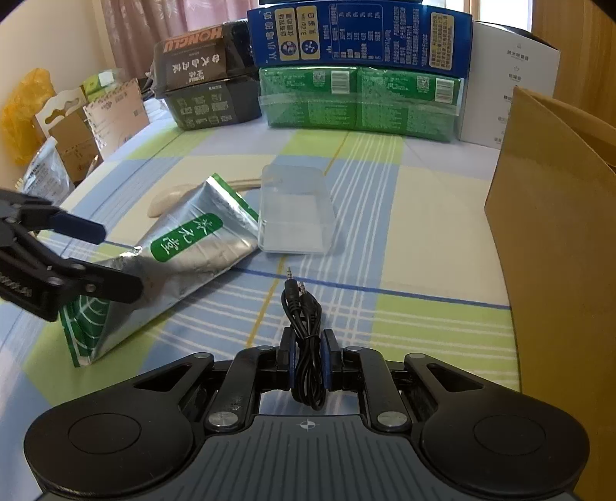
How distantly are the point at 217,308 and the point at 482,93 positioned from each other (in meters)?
0.383

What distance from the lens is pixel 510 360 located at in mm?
144

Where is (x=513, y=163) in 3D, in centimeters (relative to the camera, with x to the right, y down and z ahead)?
(15.6, -7.7, 16.5)

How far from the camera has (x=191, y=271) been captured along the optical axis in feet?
0.634

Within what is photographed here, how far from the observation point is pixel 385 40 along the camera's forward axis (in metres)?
0.248

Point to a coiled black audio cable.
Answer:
(302, 308)

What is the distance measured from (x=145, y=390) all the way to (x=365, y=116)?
366mm

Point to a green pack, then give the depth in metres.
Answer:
(362, 100), 0.310 metres

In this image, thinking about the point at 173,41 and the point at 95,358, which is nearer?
the point at 95,358

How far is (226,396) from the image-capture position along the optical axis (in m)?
0.064

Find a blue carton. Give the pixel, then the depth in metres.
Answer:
[357,34], 0.252 metres

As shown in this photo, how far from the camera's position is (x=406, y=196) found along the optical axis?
0.255 m

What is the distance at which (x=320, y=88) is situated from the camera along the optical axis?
0.314 m

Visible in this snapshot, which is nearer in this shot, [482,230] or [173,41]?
[482,230]

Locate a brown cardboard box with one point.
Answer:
(554, 215)

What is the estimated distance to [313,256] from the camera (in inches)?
8.58

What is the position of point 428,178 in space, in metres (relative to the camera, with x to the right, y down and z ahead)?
(0.128, -0.091, 0.272)

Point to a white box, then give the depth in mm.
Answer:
[508, 77], 233 mm

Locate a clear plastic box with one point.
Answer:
(294, 210)

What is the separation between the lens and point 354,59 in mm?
279

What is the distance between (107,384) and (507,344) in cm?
27.6

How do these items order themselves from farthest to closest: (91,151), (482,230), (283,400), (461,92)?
(91,151) → (461,92) → (482,230) → (283,400)

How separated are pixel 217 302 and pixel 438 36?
0.356m
